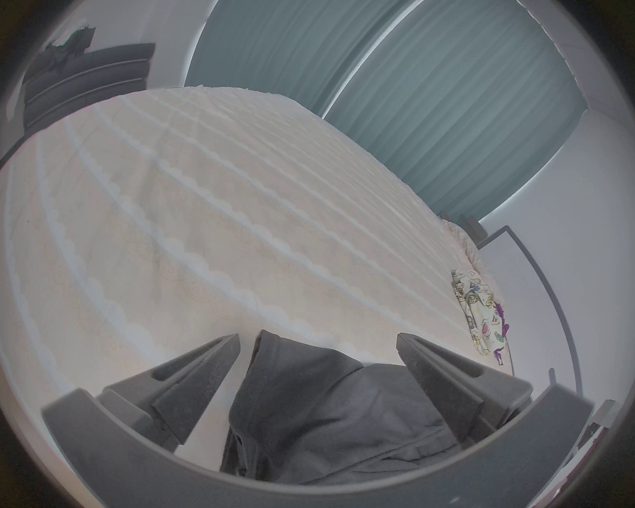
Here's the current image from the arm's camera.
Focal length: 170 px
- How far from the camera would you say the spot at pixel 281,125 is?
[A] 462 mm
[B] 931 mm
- [A]
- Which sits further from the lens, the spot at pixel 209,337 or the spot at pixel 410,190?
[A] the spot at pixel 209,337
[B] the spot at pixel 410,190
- [B]
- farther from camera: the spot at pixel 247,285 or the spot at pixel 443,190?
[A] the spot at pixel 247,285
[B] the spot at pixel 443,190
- [B]
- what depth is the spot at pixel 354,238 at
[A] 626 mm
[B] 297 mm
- [B]
